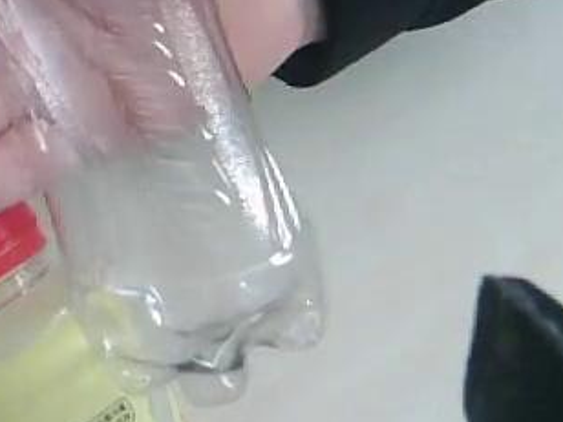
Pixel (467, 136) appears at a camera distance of 40 cm.
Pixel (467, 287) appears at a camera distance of 41 cm.
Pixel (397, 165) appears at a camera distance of 38 cm.
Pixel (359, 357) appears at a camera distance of 38 cm.
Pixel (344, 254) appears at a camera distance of 37 cm.
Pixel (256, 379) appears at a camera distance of 35 cm.
